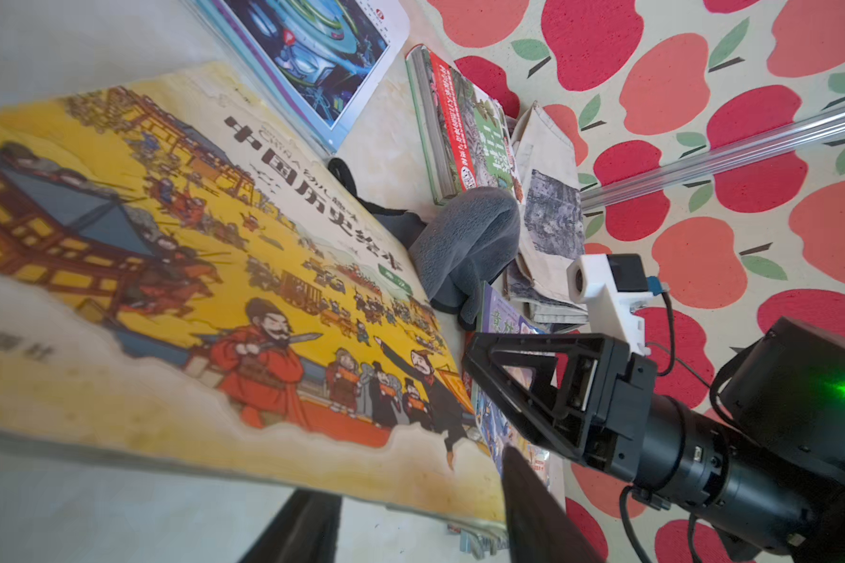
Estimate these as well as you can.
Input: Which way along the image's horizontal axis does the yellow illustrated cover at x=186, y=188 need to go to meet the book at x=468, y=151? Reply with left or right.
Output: right
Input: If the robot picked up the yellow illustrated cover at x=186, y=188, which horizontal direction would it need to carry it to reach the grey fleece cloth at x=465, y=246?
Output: right
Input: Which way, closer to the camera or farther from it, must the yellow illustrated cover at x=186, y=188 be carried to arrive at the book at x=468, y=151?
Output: farther
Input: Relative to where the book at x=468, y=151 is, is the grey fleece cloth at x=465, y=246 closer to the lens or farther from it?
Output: closer
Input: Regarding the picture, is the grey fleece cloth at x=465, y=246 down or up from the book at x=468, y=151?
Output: down
